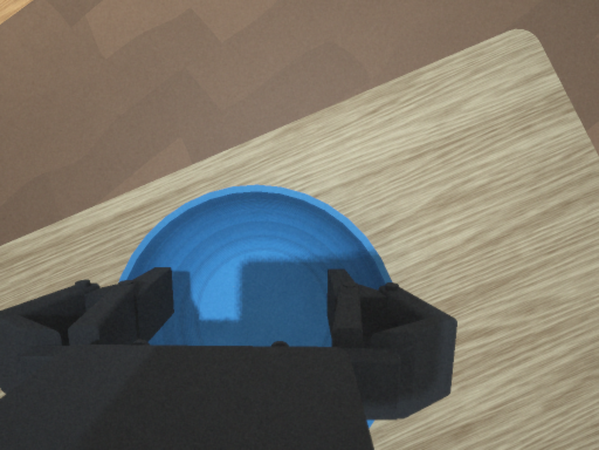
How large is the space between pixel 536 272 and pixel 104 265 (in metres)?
0.231

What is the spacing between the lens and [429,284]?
0.176 meters

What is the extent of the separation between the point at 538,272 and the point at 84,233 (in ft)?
0.803

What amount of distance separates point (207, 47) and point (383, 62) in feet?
0.327

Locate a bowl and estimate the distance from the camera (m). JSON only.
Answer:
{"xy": [254, 267], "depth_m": 0.175}

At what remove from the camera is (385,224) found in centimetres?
17.9

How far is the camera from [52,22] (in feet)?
0.632

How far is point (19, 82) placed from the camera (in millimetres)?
190

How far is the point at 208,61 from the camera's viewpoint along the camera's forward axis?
188mm

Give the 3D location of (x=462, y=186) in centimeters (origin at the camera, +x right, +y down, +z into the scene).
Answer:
(8.8, -2.1, 17.9)

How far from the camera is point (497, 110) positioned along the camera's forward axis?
0.597ft

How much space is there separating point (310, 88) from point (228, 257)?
103 millimetres

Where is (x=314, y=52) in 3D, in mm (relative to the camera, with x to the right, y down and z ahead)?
(8, -97, 187)

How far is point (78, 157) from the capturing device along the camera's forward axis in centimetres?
18.6

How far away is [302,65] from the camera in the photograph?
187 mm
